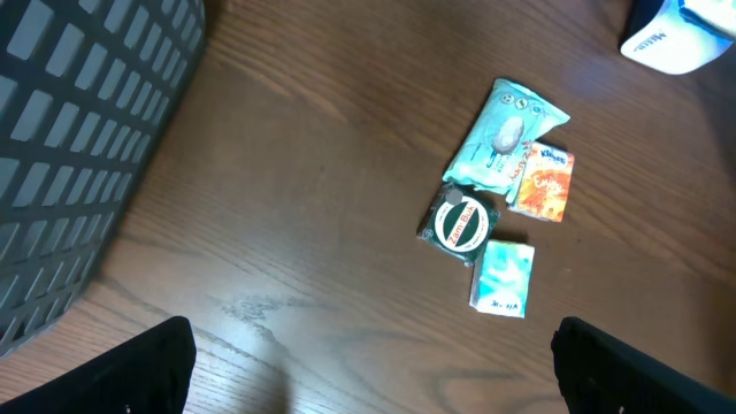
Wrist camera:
The point at (696, 283) lies at roughly 43.5 cm from the camera.
The range from the camera to the point at (245, 352) is 37.7 cm.
The camera depth at the point at (376, 282) is 39.2 cm.
